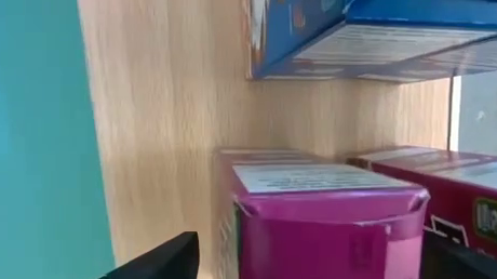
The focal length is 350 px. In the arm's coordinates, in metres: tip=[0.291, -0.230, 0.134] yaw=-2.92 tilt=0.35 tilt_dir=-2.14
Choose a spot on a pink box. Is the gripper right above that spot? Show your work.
Pink box: pixel (323, 267)
Spot straight below the gripper: (316, 252)
Error right in the picture: about -0.010 m
Error up in the picture: about 0.007 m, after correcting for the viewing angle (in raw pixels, the point is below the landing spot)
Picture right, in the arm's axes = (cos(yaw), sin(yaw)) = (cos(-2.92), sin(-2.92)) = (-0.976, -0.220)
Picture up, in the arm's axes = (-sin(yaw), cos(yaw)) = (0.220, -0.976)
Move = error right * picture right + error up * picture up = -0.010 * (-0.976, -0.220) + 0.007 * (0.220, -0.976) = (0.011, -0.005) m
Target = tip + move = (0.291, -0.230) + (0.011, -0.005) = (0.302, -0.235) m
Length of the move = sqrt(0.011^2 + (-0.005)^2) = 0.012 m
Lined up (within 0.02 m)? 0.012 < 0.02, so yes
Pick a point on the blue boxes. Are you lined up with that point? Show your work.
Blue boxes: pixel (413, 37)
Spot straight below the gripper: (316, 252)
Error right in the picture: about 0.015 m
Error up in the picture: about 0.058 m
Picture right, in the arm's axes = (cos(yaw), sin(yaw)) = (cos(-2.92), sin(-2.92)) = (-0.976, -0.220)
Picture up, in the arm's axes = (-sin(yaw), cos(yaw)) = (0.220, -0.976)
Move = error right * picture right + error up * picture up = 0.015 * (-0.976, -0.220) + 0.058 * (0.220, -0.976) = (-0.002, -0.060) m
Target = tip + move = (0.291, -0.230) + (-0.002, -0.060) = (0.289, -0.290) m
Length of the move = sqrt((-0.002)^2 + (-0.060)^2) = 0.060 m
Lined up (within 0.02 m)? 0.060 >= 0.02, so no
